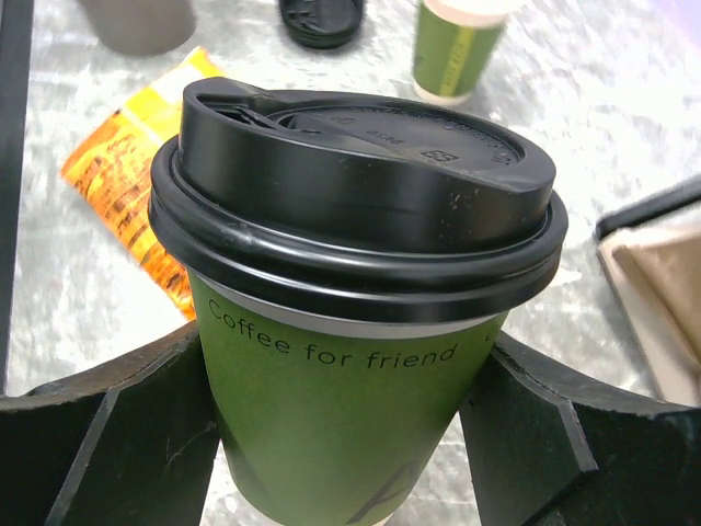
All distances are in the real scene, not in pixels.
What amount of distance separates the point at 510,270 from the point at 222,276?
0.045 metres

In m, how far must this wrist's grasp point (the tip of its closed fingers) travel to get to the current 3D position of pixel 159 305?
0.221

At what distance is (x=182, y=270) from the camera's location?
0.306m

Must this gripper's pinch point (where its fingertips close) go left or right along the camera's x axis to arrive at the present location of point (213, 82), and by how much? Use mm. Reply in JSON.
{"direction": "left", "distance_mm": 25}

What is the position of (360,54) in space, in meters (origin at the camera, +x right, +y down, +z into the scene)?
(0.002, -0.219, 0.456)

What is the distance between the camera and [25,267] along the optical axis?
325 millimetres

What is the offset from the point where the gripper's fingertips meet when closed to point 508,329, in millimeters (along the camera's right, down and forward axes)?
(119, 34, 177)

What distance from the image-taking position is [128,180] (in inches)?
12.79

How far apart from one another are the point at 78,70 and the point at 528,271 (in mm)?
501

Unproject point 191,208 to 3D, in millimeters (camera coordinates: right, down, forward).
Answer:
(-26, -8, 68)

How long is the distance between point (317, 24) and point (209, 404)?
0.433m

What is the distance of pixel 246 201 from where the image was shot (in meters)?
0.064

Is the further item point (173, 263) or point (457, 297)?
point (173, 263)

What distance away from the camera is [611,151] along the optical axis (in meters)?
0.415

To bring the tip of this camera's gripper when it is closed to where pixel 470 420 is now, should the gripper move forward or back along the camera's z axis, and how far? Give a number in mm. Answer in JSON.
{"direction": "back", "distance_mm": 30}

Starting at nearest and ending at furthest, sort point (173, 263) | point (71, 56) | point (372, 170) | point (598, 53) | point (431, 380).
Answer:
point (372, 170) < point (431, 380) < point (173, 263) < point (71, 56) < point (598, 53)

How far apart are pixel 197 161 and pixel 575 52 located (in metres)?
0.539

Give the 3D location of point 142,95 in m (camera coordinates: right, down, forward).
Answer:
(-0.184, -0.140, 0.364)

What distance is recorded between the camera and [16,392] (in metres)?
0.285

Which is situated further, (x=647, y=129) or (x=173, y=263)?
(x=647, y=129)

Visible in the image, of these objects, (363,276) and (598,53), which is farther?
(598,53)

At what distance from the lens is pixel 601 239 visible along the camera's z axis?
360 millimetres

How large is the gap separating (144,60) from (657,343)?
1.708 ft

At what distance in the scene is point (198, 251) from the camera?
67 mm

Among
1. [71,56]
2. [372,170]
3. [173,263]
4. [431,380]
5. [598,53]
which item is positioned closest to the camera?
[372,170]

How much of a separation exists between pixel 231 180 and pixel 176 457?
7.1 cm

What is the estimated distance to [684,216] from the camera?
384 mm
